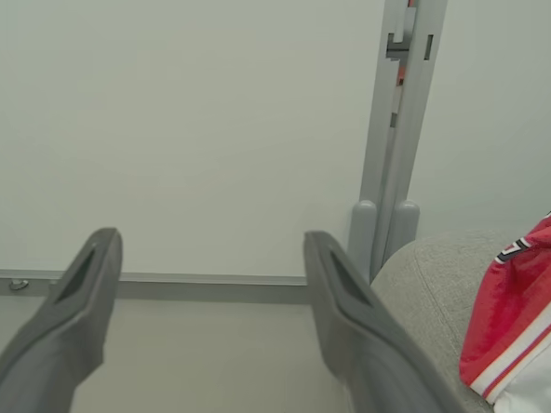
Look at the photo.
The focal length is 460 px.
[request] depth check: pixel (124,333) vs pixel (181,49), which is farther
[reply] pixel (124,333)
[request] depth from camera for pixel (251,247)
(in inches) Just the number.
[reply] 31.2
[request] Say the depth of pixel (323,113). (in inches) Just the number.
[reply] 27.2
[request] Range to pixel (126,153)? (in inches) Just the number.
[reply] 27.5
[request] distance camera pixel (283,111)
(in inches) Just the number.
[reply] 27.0
